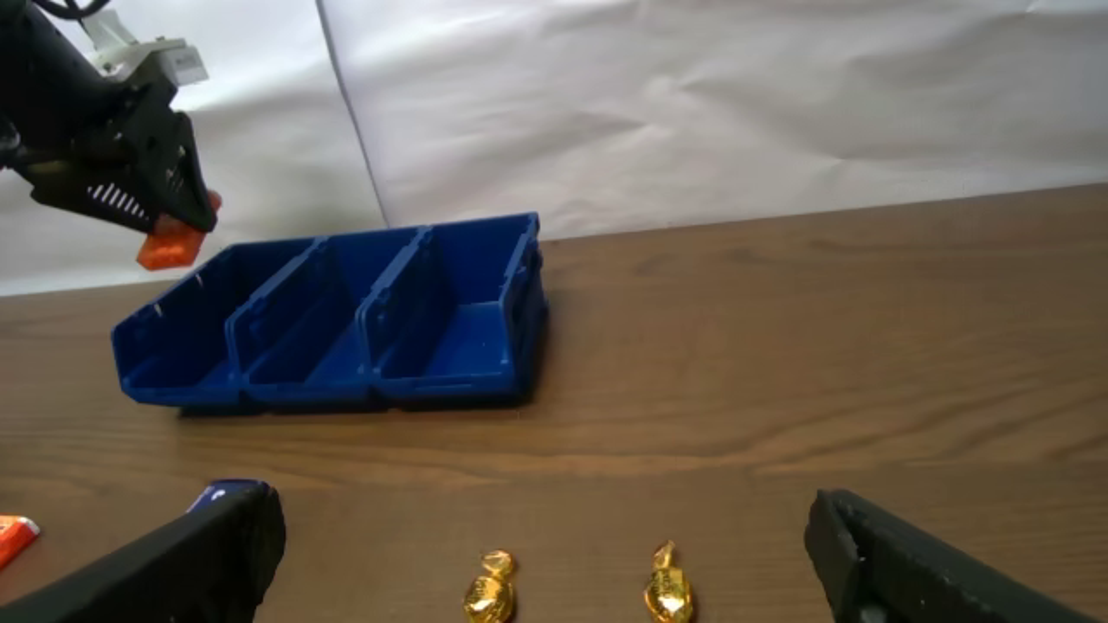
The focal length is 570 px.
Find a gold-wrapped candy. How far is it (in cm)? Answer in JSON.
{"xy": [667, 594], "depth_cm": 24.1}
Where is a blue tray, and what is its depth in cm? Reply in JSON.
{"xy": [393, 314], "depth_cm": 40.1}
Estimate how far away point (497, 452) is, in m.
0.353
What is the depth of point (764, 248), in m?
0.534
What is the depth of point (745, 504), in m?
0.292
